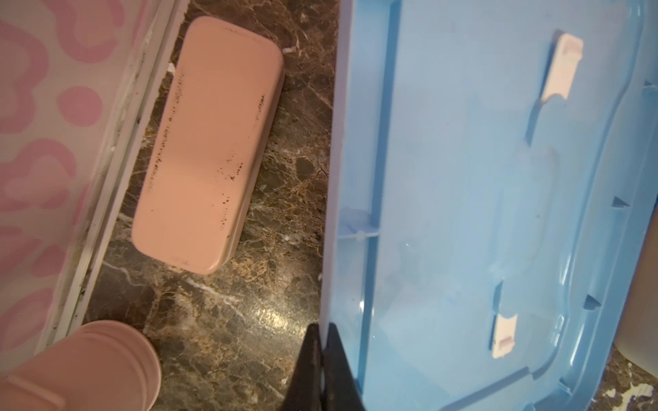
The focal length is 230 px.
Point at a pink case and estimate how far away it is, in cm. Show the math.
Location: (210, 142)
Edges: (175, 266), (243, 28)
Size in pixels = sqrt((243 - 175)^2 + (266 - 28)^2) = 248 px
Actual size: about 16.3 cm
Distance from the camera = focal length * actual size / size in pixels = 230 * 16.3 / 248 = 15.1 cm
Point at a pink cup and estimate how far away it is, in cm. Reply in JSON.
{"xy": [81, 366], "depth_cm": 15.7}
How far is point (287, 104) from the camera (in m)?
0.188
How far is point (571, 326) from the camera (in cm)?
18.3
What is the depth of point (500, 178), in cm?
12.8
